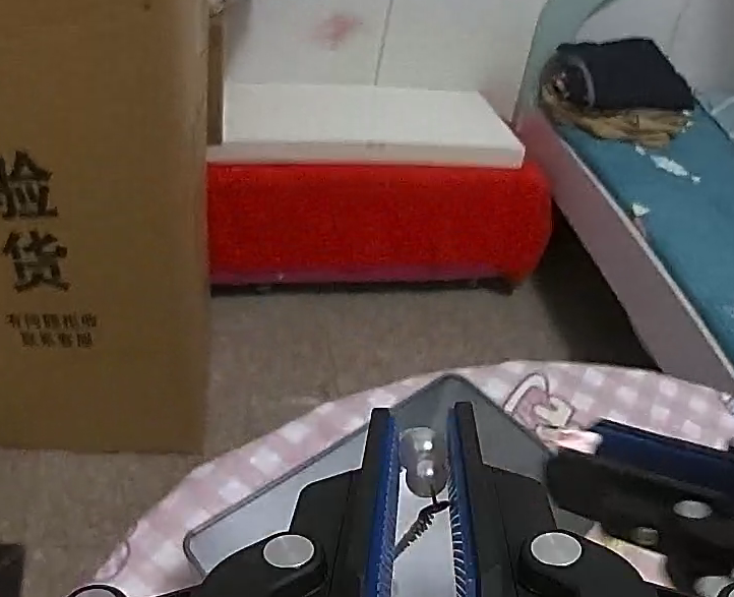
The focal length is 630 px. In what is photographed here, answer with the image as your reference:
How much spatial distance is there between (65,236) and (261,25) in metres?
0.780

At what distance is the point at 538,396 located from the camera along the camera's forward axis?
36.1cm

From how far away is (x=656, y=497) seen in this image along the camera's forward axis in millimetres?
138

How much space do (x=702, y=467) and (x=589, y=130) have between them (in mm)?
1314

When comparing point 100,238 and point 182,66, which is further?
point 100,238

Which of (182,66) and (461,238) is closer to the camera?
(182,66)

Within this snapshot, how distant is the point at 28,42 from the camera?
22.91 inches

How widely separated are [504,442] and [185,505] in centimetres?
15.4

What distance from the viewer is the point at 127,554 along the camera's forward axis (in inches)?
10.20

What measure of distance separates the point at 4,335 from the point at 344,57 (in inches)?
38.34

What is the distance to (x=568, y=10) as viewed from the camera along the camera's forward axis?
1369 millimetres

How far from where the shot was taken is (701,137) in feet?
4.694

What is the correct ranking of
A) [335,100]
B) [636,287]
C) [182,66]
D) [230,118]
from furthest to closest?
[335,100] > [230,118] > [636,287] > [182,66]

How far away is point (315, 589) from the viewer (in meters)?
0.075

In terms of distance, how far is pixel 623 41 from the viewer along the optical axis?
1363 millimetres

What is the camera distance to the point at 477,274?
4.764 ft

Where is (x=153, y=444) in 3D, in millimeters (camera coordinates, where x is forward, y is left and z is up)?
(1085, 394, -267)

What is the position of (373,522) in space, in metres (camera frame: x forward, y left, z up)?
(0.087, -0.001, -0.032)

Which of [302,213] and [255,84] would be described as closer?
[302,213]

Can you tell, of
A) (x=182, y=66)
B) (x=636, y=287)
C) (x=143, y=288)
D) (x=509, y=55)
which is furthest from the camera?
(x=509, y=55)

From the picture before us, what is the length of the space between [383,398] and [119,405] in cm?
79.2

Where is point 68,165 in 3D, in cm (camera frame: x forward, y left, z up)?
(70.2, 37.0, 16.0)

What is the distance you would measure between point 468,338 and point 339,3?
81.9 centimetres
